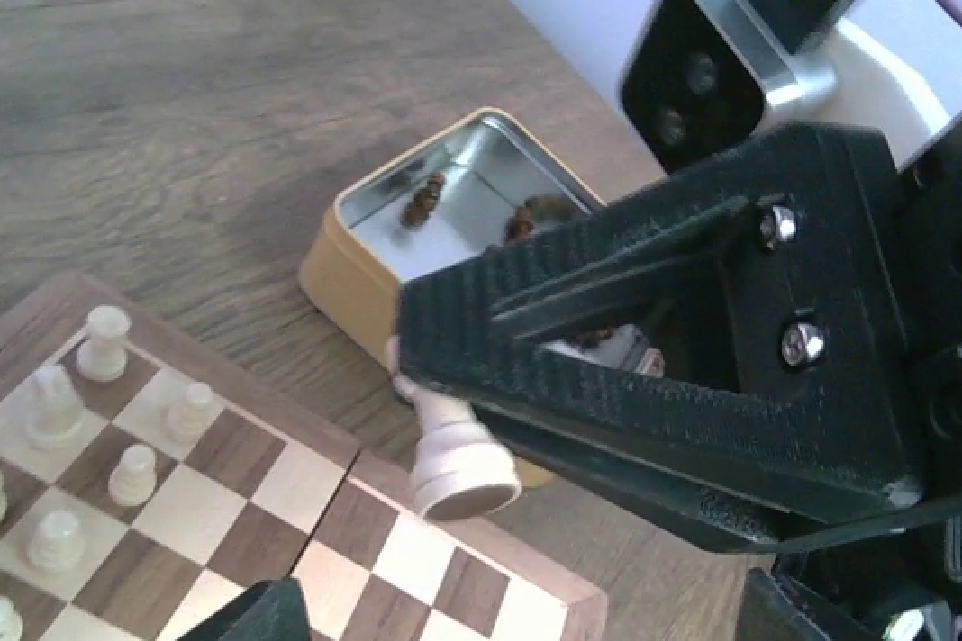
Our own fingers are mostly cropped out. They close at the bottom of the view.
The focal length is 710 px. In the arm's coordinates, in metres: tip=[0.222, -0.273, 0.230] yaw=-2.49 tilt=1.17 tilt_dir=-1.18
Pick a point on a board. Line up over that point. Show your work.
Board: at (454, 640)
Spot straight below the gripper: below the image
Error right in the image ≈ 0.081 m
Error up in the image ≈ 0.059 m
Image right, in the arm's axes = (cos(yaw), sin(yaw)) = (cos(-2.49), sin(-2.49)) = (-0.795, -0.606)
Image up, in the arm's axes = (-sin(yaw), cos(yaw)) = (0.606, -0.795)
Move = error right × image right + error up × image up = 0.081 × (-0.795, -0.606) + 0.059 × (0.606, -0.795) = (-0.029, -0.096) m
New position = tip + move = (0.222, -0.273) + (-0.029, -0.096) = (0.193, -0.369) m
Distance to move = √((-0.029)² + (-0.096)²) = 0.100 m
Lined up already (within 0.02 m)? 0.100 ≥ 0.02, so no
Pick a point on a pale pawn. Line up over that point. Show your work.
Pale pawn: at (136, 474)
Spot straight below the gripper: below the image
Error right in the image ≈ -0.054 m
Error up in the image ≈ 0.088 m
Image right, in the arm's axes = (cos(yaw), sin(yaw)) = (cos(-2.49), sin(-2.49)) = (-0.795, -0.606)
Image up, in the arm's axes = (-sin(yaw), cos(yaw)) = (0.606, -0.795)
Move = error right × image right + error up × image up = -0.054 × (-0.795, -0.606) + 0.088 × (0.606, -0.795) = (0.096, -0.037) m
New position = tip + move = (0.222, -0.273) + (0.096, -0.037) = (0.318, -0.310) m
Distance to move = √(0.096² + (-0.037)²) = 0.103 m
Lined up already (within 0.02 m)? 0.103 ≥ 0.02, so no
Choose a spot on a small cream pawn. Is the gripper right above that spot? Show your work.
Small cream pawn: at (103, 357)
Spot straight below the gripper: below the image
Error right in the image ≈ -0.080 m
Error up in the image ≈ 0.135 m
Image right, in the arm's axes = (cos(yaw), sin(yaw)) = (cos(-2.49), sin(-2.49)) = (-0.795, -0.606)
Image up, in the arm's axes = (-sin(yaw), cos(yaw)) = (0.606, -0.795)
Move = error right × image right + error up × image up = -0.080 × (-0.795, -0.606) + 0.135 × (0.606, -0.795) = (0.145, -0.059) m
New position = tip + move = (0.222, -0.273) + (0.145, -0.059) = (0.367, -0.332) m
Distance to move = √(0.145² + (-0.059)²) = 0.157 m
Lined up (within 0.02 m)? 0.157 ≥ 0.02, so no
